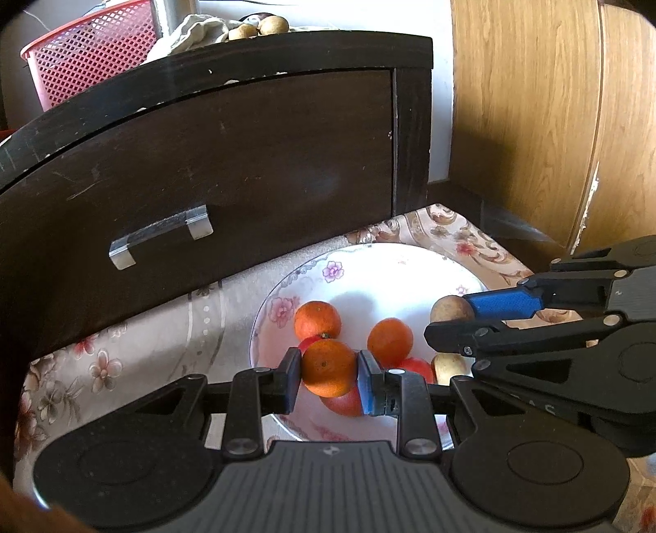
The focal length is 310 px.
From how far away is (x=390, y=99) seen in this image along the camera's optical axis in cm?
23.9

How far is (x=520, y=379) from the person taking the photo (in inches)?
3.23

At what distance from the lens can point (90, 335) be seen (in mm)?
238

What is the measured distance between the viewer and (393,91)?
0.236 m

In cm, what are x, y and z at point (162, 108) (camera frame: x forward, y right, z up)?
(17.0, -12.1, 12.7)

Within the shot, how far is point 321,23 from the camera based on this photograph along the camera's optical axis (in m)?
0.469

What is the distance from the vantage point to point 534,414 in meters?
0.064

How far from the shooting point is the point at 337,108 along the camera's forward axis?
228 mm

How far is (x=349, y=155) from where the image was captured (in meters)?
0.260

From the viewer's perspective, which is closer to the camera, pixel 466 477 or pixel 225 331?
pixel 466 477

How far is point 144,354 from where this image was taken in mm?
235

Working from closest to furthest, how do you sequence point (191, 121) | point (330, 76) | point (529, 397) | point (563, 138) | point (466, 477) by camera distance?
point (466, 477) < point (529, 397) < point (191, 121) < point (330, 76) < point (563, 138)

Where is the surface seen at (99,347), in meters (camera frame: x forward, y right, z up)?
(0.232, -0.226, -0.062)

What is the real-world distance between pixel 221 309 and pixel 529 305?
24.0 cm

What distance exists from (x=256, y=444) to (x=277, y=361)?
0.481ft

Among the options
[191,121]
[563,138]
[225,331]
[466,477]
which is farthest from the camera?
[563,138]

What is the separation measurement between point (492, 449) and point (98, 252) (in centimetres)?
28.5

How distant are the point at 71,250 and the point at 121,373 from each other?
119mm

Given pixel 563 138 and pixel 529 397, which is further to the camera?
pixel 563 138

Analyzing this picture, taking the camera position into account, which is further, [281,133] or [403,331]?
[281,133]

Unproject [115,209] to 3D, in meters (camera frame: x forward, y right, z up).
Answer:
(0.194, -0.171, 0.060)

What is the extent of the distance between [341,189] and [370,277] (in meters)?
0.089

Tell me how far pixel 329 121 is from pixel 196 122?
0.111m
